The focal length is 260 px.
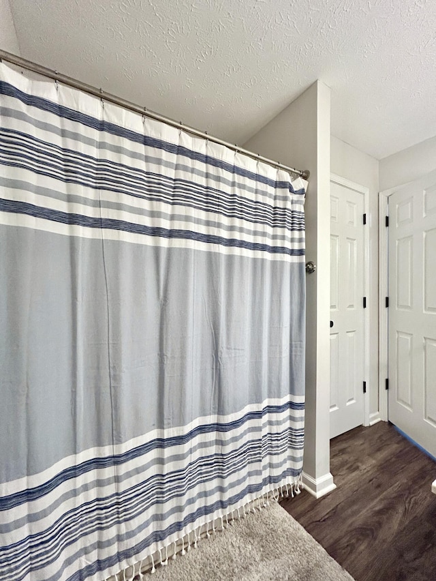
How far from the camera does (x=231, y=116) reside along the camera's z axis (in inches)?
74.4

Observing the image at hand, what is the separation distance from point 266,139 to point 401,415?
2571 mm

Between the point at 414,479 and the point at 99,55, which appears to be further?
the point at 414,479

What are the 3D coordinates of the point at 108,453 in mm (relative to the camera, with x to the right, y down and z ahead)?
(-424, 632, 996)

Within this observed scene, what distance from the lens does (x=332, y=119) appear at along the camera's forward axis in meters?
1.92

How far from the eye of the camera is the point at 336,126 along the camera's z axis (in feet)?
6.55

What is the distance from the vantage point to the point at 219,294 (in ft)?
4.22

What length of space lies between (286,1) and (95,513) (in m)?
2.23

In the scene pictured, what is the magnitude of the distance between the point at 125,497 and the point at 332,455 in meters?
1.59

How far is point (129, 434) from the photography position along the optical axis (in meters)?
1.03

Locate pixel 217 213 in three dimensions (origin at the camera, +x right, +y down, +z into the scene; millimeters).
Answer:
(-2, -386, 1293)

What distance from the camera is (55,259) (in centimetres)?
90

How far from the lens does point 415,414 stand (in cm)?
211

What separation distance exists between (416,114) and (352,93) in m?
0.59

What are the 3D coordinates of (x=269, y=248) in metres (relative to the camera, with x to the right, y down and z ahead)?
(0.30, -0.24, 1.48)

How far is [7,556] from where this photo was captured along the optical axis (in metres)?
0.80

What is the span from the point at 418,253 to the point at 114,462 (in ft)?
8.23

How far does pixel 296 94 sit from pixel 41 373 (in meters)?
2.04

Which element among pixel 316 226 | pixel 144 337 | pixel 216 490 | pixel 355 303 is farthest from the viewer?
pixel 355 303

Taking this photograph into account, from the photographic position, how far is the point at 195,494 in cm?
123

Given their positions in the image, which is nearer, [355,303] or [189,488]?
[189,488]

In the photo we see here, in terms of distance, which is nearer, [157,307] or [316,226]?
[157,307]

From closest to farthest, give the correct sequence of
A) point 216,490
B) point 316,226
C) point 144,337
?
point 144,337 → point 216,490 → point 316,226
